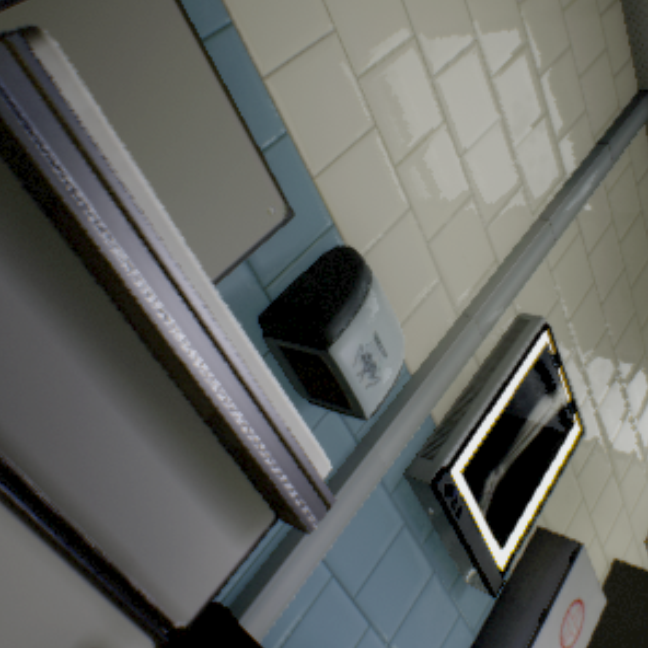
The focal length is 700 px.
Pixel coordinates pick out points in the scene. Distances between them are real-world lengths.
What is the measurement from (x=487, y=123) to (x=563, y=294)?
79cm

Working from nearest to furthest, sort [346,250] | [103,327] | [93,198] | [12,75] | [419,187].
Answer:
1. [12,75]
2. [93,198]
3. [103,327]
4. [346,250]
5. [419,187]

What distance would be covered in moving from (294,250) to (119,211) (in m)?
0.98

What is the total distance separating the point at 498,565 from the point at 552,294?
3.07 ft

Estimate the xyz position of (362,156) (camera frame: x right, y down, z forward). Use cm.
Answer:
(10, -42, 172)

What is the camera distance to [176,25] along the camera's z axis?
133 centimetres

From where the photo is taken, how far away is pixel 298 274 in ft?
5.39

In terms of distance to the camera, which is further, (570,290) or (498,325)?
(570,290)

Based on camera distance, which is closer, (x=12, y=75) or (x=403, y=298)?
(x=12, y=75)

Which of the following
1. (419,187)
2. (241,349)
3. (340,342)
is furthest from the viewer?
(419,187)

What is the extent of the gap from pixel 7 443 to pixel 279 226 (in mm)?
952

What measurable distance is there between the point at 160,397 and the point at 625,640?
274 cm

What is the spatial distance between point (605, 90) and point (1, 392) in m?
2.46

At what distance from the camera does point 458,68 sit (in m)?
1.91

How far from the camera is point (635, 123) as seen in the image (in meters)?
2.60

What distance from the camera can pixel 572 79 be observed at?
232 centimetres

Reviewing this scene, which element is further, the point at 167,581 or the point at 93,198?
the point at 167,581

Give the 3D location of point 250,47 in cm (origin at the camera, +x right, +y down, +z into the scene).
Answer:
(-14, -58, 146)

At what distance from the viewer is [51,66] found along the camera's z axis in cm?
62

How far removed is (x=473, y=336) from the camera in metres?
2.06

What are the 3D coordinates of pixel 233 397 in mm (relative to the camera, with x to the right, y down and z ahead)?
(-88, 73, 767)

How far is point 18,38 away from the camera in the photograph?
58 cm

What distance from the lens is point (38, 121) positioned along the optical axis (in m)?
0.60
